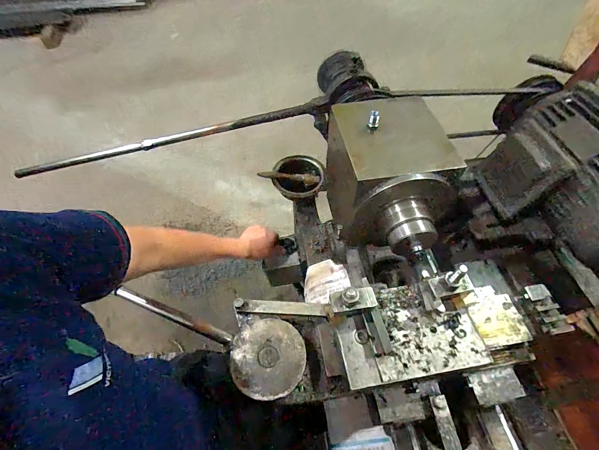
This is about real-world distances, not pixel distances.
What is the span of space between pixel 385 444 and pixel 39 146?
2.561 feet

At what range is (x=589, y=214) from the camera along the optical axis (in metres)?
0.484

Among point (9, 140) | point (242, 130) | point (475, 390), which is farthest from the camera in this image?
point (242, 130)

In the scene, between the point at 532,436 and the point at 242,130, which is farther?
the point at 242,130

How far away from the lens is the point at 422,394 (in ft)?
1.282

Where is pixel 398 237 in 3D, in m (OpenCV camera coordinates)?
(0.137, 0.017, 0.417)

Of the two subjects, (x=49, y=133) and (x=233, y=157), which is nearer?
(x=49, y=133)

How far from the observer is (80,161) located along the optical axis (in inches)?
23.99

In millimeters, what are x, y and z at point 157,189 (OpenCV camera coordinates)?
(-797, -197, 1699)

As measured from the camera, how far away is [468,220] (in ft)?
2.058

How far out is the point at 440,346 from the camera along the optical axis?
374 millimetres

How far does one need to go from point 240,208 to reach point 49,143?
1.222 m

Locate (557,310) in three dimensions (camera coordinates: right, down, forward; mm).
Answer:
(353, 117, 415)

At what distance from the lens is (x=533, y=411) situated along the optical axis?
501 mm

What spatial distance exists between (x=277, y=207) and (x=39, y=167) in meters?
1.224

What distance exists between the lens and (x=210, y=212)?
178.1 cm

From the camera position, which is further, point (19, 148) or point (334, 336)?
point (19, 148)

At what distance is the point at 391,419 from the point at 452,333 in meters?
0.132

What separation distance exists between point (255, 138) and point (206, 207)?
0.498m

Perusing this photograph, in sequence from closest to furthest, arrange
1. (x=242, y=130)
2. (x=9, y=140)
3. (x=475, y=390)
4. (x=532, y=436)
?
(x=475, y=390) → (x=532, y=436) → (x=9, y=140) → (x=242, y=130)

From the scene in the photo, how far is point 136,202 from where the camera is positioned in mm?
1666

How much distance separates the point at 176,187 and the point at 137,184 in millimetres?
201

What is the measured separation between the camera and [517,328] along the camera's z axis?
16.65 inches
